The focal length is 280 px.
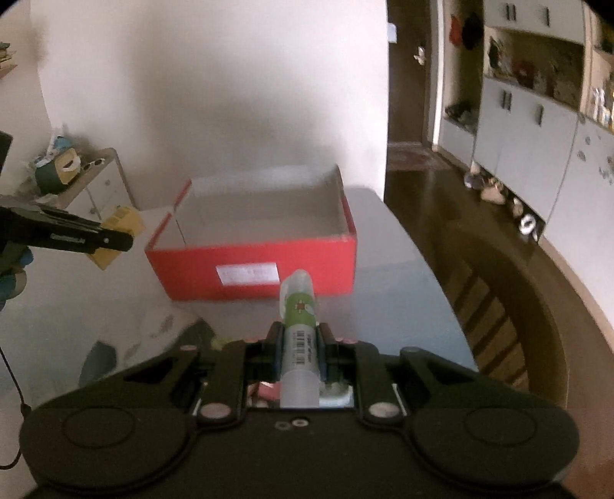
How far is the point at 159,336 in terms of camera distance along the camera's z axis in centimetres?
37.4

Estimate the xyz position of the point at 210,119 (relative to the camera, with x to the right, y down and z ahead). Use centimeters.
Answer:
(-39.0, -61.6, 109.8)

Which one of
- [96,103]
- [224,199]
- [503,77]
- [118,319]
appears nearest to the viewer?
[118,319]

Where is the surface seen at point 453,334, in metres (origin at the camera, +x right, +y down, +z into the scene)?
(0.208, 0.099, 0.337)

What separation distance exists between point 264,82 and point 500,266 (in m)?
1.090

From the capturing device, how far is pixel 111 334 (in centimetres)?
37.8

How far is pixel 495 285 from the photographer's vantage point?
0.418m

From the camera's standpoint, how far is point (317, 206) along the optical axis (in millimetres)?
540

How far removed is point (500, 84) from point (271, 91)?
71.96 inches

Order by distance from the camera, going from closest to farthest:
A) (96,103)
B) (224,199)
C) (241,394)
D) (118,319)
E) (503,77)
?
(241,394) < (118,319) < (224,199) < (96,103) < (503,77)

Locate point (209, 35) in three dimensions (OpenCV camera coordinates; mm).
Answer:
(-362, -908, 842)

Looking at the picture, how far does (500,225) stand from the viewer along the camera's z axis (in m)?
1.719

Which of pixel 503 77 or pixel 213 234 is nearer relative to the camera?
pixel 213 234

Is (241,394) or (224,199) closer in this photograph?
(241,394)

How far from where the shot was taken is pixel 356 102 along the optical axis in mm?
1115

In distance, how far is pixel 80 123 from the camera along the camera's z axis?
3.133 ft

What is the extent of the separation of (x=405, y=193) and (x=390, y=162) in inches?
22.53

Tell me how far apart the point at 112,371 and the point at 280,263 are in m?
0.293

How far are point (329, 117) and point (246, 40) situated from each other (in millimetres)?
508

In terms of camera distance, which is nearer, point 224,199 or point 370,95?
point 224,199

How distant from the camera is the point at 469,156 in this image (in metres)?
2.189

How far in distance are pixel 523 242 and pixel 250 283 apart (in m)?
2.026

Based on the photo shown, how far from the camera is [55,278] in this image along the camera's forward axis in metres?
0.491
